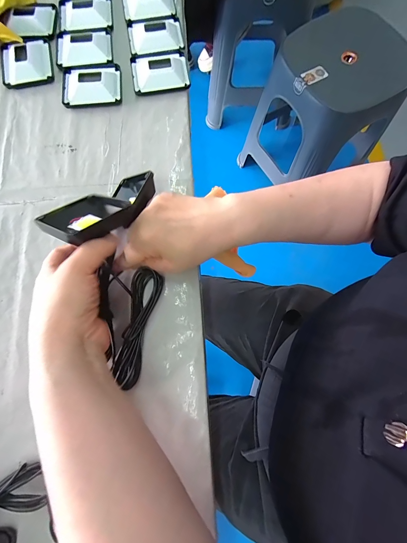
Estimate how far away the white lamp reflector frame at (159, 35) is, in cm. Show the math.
Endpoints: (129, 40), (181, 33)
Real size ≈ 7.7 cm
Size in pixels = √((181 − 129)² + (40 − 33)²) = 52 px
Focal length ≈ 260 px
Distance from the camera = focal length × real size ÷ size in pixels = 260 × 7.7 ÷ 52 = 38.5 cm
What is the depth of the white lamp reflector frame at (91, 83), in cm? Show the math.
Endpoints: (62, 88), (121, 84)
Real size ≈ 8.1 cm
Size in pixels = √((121 − 62)² + (88 − 84)²) = 59 px
Distance from the camera = focal length × real size ÷ size in pixels = 260 × 8.1 ÷ 59 = 35.7 cm
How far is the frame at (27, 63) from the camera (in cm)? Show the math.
Endpoints: (1, 63), (52, 63)
Real size ≈ 7.1 cm
Size in pixels = 52 − 1 = 51 px
Distance from the camera = focal length × real size ÷ size in pixels = 260 × 7.1 ÷ 51 = 36.2 cm
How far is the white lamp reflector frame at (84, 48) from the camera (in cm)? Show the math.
Endpoints: (56, 52), (112, 47)
Real size ≈ 7.9 cm
Size in pixels = √((112 − 56)² + (52 − 47)²) = 56 px
Distance from the camera = focal length × real size ÷ size in pixels = 260 × 7.9 ÷ 56 = 36.7 cm
